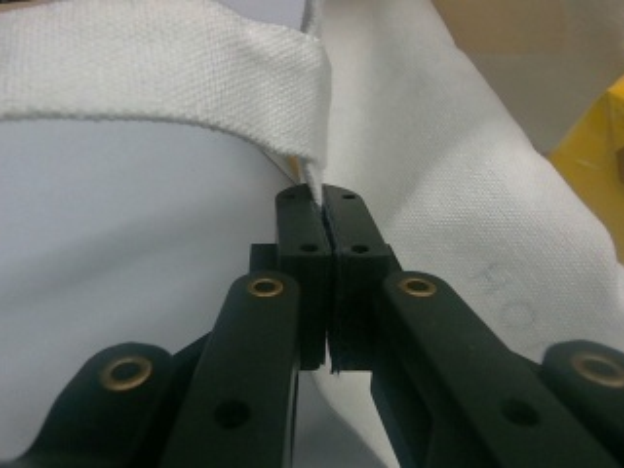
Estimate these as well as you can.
- Q: distance between the white handle strap at (98, 67) and point (176, 129)? Tell me briefly.
- Best guess: 16.9 centimeters.
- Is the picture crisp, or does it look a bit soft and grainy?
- It looks a bit soft and grainy, with fairly dim lighting.
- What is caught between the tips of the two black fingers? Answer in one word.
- Strap
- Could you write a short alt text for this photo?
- Black gripper fingers pinch the end of a white woven strap beside pale fabric.
- In this photo, does point (609, 209) lie less than 18 centimeters from the point the shot was taken from?
- yes
